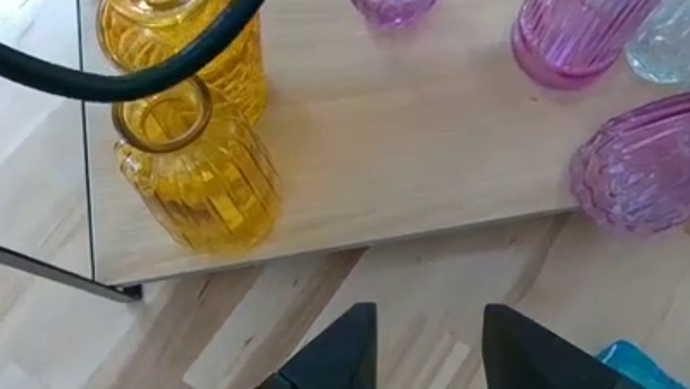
Say the depth of the spot at pixel column 83, row 52. [cm] Round it. -> About 35 centimeters from the camera.
Check whether the distance from the camera to the spot at pixel column 23, row 116 exceeds 20 centimeters. -> yep
distance camera the spot at pixel column 104, row 372
[cm] Round it. -> 33 centimeters, roughly.
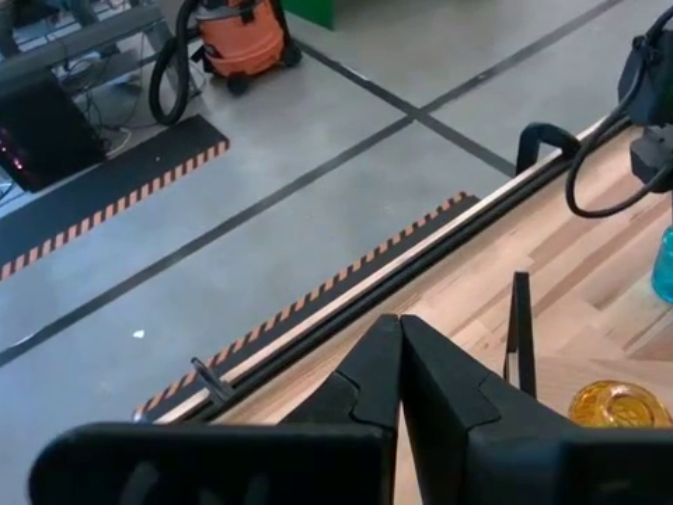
Say the depth of the spot at pixel column 10, row 34. [cm] Round it. -> About 249 centimeters from the camera.
Check whether the distance from the camera to the spot at pixel column 540, row 369 exceeds 30 centimeters. -> yep
distance camera the spot at pixel column 356, row 97
[cm] Round it. -> 256 centimeters, roughly.
